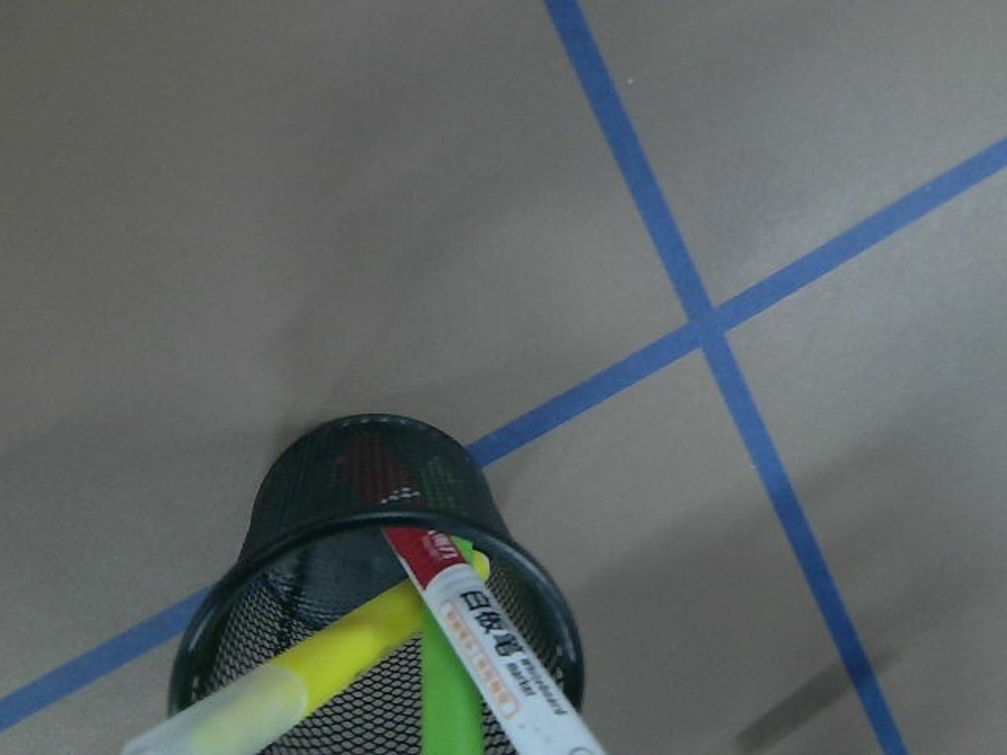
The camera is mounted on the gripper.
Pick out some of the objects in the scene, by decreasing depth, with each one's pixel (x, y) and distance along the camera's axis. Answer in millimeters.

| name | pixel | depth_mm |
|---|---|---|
| black mesh pen holder | [315, 549] | 227 |
| green marker | [450, 700] | 146 |
| white and red marker | [532, 710] | 129 |
| yellow marker | [244, 716] | 127 |

